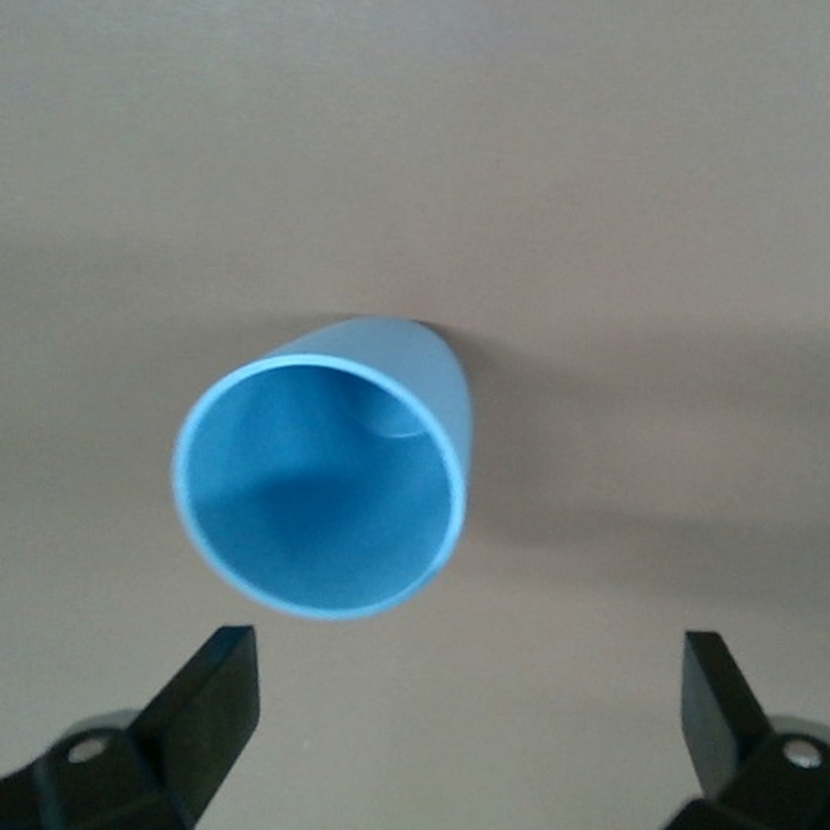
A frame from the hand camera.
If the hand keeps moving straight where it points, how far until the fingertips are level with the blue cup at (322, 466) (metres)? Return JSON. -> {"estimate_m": 0.102}
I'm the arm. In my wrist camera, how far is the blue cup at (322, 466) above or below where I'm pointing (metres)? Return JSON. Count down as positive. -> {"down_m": -0.018}
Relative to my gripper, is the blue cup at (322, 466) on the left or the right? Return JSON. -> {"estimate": "left"}
